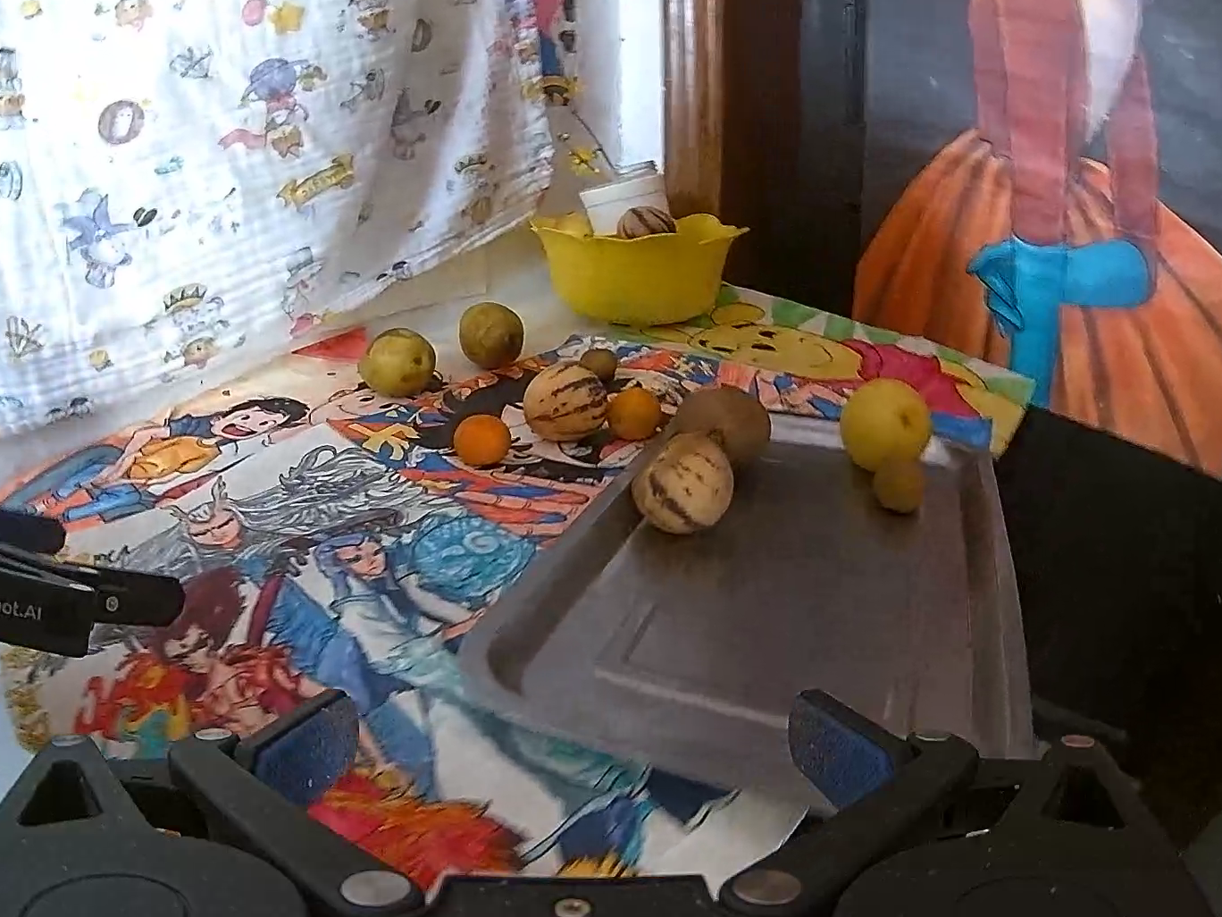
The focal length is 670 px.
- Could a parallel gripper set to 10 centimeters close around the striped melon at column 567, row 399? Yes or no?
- Yes
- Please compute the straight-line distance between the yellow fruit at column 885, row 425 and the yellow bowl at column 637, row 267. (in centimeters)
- Going straight from the yellow fruit at column 885, row 425 to the yellow bowl at column 637, row 267 covers 31.4 centimeters.
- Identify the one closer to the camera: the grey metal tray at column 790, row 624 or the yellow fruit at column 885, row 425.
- Between the yellow fruit at column 885, row 425 and the grey metal tray at column 790, row 624, the nearer to the camera turns out to be the grey metal tray.
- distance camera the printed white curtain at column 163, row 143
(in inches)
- The printed white curtain at column 163, row 143 lies at roughly 13.5 inches from the camera.
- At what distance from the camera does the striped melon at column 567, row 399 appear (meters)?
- Relative to the camera, the striped melon at column 567, row 399 sits at a depth of 0.391 meters.
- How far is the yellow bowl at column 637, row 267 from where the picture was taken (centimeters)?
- The z-distance from the camera to the yellow bowl at column 637, row 267 is 56.3 centimeters.
